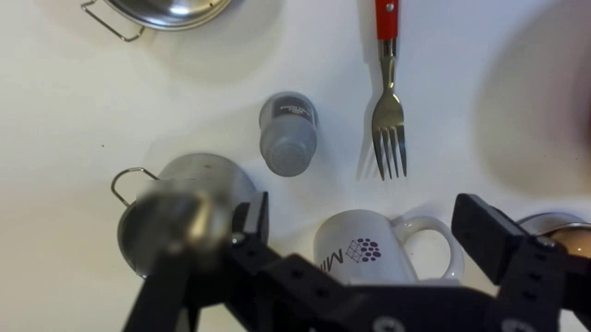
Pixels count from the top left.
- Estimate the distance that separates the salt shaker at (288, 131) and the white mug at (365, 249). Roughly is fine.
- Somewhere around 4 in.
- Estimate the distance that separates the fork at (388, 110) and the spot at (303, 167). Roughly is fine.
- Somewhere around 4 in.
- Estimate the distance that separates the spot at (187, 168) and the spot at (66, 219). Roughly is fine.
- Somewhere around 6 in.
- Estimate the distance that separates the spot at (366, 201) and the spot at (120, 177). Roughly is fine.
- Somewhere around 8 in.
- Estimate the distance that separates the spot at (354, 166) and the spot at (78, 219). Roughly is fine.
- Somewhere around 10 in.
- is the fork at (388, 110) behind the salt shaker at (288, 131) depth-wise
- Yes.
